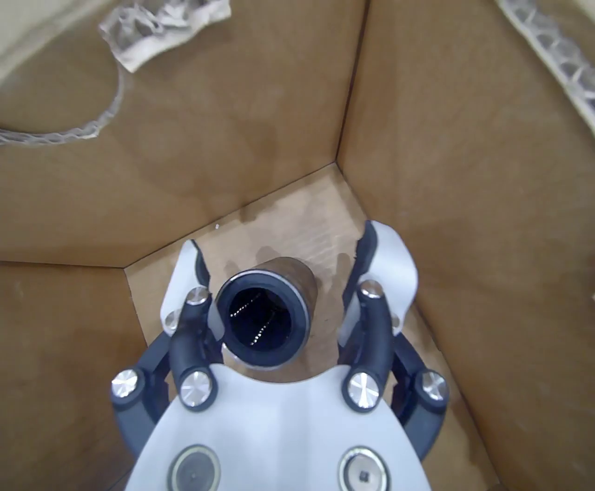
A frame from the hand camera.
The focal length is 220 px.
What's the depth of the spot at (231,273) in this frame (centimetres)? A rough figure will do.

Maybe 19 cm.

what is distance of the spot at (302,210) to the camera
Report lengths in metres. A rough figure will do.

Looks like 0.19 m.

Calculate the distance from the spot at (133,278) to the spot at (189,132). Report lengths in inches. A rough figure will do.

~6 in

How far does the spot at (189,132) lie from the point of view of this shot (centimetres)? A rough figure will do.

Depth: 9 cm.

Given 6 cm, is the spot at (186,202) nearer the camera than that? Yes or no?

no

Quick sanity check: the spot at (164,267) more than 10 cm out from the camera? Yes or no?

yes

